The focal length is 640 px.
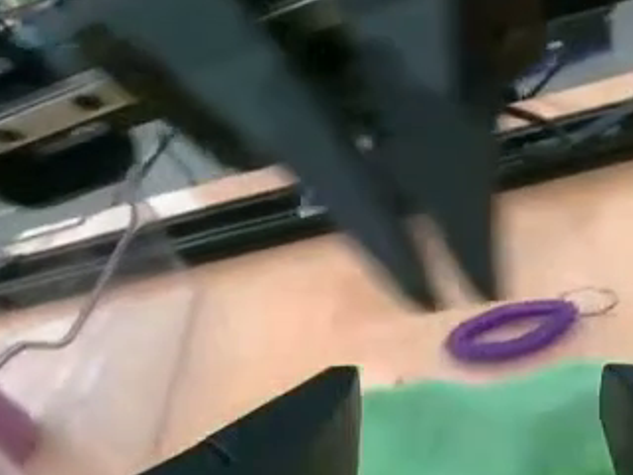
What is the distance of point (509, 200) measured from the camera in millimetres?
402

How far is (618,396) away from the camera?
93mm

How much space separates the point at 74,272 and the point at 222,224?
0.402ft

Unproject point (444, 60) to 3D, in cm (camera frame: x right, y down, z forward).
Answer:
(2.3, -3.2, 11.7)

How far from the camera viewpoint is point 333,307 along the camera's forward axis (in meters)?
0.389

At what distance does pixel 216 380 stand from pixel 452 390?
0.483ft

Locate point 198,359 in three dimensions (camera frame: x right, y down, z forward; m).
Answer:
(-0.070, 0.074, 0.395)

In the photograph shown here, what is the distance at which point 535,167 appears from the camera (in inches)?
16.16

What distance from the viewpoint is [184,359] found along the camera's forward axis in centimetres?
40.0

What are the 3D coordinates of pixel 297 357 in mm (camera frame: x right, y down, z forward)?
(-10, 67, 358)

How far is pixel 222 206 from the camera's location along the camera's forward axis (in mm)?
527

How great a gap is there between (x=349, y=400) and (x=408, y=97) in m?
0.058

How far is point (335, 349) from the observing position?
1.152 ft

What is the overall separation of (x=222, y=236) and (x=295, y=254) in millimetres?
64

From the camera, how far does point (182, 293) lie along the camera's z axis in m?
0.475

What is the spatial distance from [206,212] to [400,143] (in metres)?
0.421

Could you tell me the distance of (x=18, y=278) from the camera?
1.805 ft
